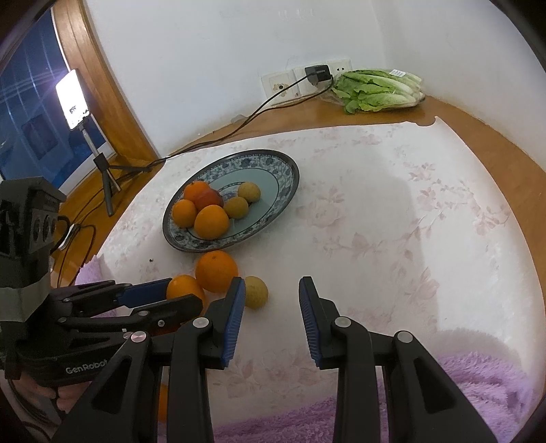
The spot at column 248, row 396 sits 11 cm from the camera.
The spot at column 340, row 95 lies at roughly 36 cm from the camera.
Looking at the spot at column 306, row 151 and the spot at column 264, row 267, the one further back is the spot at column 306, row 151.
From the camera's viewpoint, the closer of the spot at column 191, row 65 and the spot at column 404, row 235 is the spot at column 404, row 235.
